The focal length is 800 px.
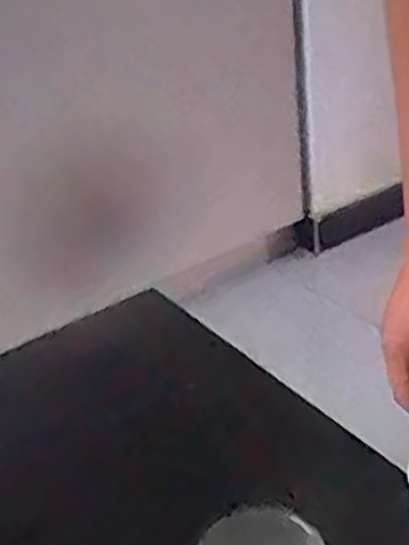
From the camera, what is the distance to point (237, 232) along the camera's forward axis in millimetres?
1725

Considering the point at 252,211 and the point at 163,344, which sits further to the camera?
the point at 252,211

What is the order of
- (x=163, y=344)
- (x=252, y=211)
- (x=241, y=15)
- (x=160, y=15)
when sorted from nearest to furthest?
(x=163, y=344)
(x=160, y=15)
(x=241, y=15)
(x=252, y=211)

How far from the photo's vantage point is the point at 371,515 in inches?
26.96

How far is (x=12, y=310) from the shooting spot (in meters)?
1.447

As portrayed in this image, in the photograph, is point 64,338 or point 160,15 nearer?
point 64,338

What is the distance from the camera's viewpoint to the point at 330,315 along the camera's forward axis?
187.2 centimetres

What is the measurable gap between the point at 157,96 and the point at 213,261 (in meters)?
0.411

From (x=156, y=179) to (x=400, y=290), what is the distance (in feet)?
3.464

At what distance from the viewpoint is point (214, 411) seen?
2.438 ft

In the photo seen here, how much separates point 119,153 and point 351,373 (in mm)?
817

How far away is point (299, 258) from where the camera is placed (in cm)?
182.8

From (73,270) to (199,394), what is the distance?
2.620ft

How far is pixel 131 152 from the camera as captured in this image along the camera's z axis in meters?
1.440

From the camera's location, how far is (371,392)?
1876mm

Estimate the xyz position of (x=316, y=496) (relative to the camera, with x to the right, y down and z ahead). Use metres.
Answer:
(0.097, 0.190, 0.695)

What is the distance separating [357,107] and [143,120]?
57.9 cm

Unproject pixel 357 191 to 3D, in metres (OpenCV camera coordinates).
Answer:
(0.360, -0.191, 1.846)

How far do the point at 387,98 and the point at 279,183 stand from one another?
349 mm

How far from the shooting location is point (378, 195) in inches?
73.45

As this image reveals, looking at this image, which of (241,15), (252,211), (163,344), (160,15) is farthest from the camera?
(252,211)

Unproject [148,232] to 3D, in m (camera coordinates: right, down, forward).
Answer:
(-0.107, -0.080, 1.587)

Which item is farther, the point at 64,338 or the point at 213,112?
the point at 213,112
